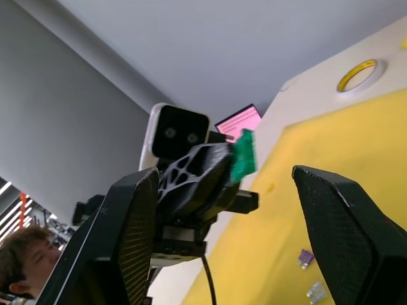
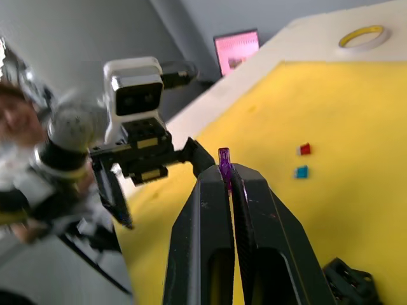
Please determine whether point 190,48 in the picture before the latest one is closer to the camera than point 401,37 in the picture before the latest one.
No.
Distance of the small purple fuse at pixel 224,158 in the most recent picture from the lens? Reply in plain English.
It's roughly 10.0cm from the lens.
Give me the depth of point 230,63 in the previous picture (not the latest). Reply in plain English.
I'd say 85.3cm.
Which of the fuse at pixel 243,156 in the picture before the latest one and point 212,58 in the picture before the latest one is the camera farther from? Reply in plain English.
The more distant is point 212,58 in the picture before the latest one.
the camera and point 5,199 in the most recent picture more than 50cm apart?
No.
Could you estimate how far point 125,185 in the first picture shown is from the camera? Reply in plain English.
I'd estimate 7.6cm.
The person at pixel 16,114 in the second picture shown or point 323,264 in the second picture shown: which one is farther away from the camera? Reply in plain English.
The person at pixel 16,114 in the second picture shown is further.
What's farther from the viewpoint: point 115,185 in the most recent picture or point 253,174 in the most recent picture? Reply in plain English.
I think point 115,185 in the most recent picture.
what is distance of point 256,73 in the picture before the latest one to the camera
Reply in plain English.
Maybe 82.9cm.
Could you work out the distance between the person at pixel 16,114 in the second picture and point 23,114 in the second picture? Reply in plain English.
About 2.0cm, straight-line.
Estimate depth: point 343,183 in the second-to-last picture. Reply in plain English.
Point 343,183 in the second-to-last picture sits about 7.7cm away.
